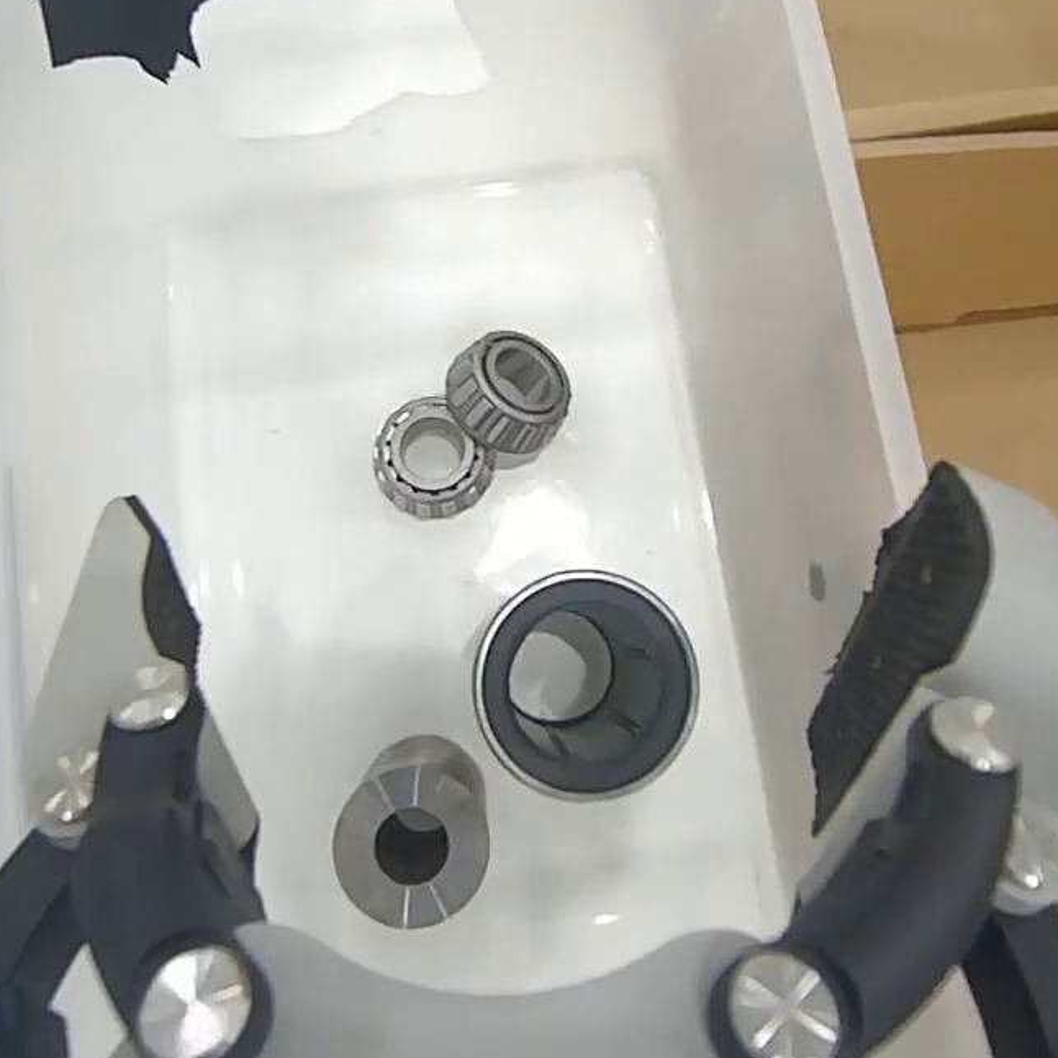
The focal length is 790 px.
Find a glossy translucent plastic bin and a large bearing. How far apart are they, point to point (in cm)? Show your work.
Glossy translucent plastic bin: at (570, 130), depth ≈ 24.9 cm
Large bearing: at (505, 388), depth ≈ 22.9 cm
Difference in the image plane ≈ 8.8 cm
Depth difference = 24.9 − 22.9 = 2.0 cm
Straight-line distance = √(difference in the image plane² + depth difference²) = √(8.8² + 2.0²) = 9.0 cm
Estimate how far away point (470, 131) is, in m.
0.24
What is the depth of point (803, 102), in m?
0.17
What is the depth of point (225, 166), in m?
0.24
